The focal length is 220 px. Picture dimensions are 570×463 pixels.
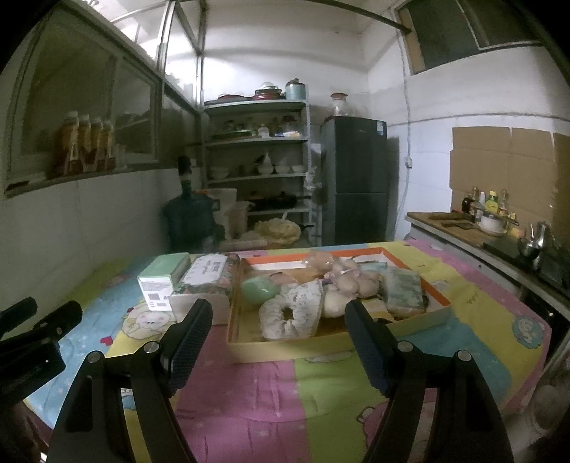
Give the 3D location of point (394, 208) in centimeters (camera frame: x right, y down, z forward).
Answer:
(121.7, -37.4, 210.6)

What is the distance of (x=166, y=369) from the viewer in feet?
0.201

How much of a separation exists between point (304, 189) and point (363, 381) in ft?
7.358

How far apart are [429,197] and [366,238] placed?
2.593 feet

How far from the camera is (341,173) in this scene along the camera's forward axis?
1855 millimetres

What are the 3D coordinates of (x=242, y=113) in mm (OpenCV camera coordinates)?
(-395, -1365, 2002)

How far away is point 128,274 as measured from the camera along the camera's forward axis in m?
0.436

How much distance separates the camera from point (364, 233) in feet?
6.894

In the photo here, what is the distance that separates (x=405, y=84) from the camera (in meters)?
1.445

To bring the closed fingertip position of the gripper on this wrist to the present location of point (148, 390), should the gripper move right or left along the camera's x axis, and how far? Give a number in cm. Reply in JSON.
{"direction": "left", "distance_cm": 4.2}

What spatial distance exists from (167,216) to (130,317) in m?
0.843

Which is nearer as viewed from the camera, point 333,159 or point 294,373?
point 294,373

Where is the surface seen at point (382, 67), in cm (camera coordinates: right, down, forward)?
(115.2, -198.9, 168.4)

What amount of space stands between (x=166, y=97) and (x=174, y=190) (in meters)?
0.764

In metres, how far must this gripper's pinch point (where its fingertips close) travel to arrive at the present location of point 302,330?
0.121

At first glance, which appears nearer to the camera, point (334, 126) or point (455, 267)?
point (455, 267)

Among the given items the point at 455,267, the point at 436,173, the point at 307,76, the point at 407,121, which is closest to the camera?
the point at 455,267

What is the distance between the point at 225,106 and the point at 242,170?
675 mm

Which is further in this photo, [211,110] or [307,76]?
[307,76]

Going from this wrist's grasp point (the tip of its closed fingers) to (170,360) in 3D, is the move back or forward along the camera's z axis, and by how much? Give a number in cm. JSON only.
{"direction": "back", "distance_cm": 6.5}

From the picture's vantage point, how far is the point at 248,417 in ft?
0.504

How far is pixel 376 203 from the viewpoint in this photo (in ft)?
6.596

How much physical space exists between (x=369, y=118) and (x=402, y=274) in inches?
103.65

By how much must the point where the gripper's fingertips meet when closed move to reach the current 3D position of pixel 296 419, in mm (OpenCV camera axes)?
(14, 123, 22)

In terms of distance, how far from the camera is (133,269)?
45.6 cm

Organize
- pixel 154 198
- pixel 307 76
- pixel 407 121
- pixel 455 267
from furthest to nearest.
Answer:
1. pixel 307 76
2. pixel 407 121
3. pixel 154 198
4. pixel 455 267

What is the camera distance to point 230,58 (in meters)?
1.805
